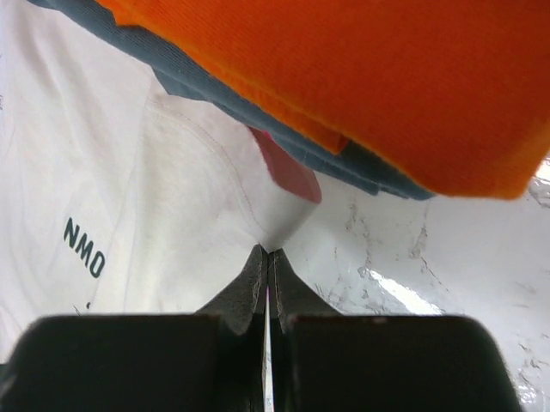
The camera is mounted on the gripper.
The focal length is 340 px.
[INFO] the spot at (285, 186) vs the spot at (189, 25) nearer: The spot at (189, 25).
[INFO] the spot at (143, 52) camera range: 10 cm.
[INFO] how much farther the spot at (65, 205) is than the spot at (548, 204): 18 cm.
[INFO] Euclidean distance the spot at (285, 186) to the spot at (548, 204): 11 cm.
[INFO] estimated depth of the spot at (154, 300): 24 cm.
